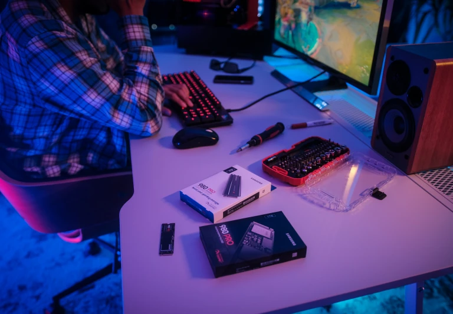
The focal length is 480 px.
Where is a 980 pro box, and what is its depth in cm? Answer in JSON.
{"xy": [250, 243], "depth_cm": 75.0}
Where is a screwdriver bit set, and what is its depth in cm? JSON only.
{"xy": [304, 159], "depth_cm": 92.0}
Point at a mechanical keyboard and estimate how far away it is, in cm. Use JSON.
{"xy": [200, 102], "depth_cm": 115.6}
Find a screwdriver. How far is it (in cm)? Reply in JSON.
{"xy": [264, 136], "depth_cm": 101.3}
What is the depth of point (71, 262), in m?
1.46
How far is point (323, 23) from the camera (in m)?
1.20
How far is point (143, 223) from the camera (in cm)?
81.2
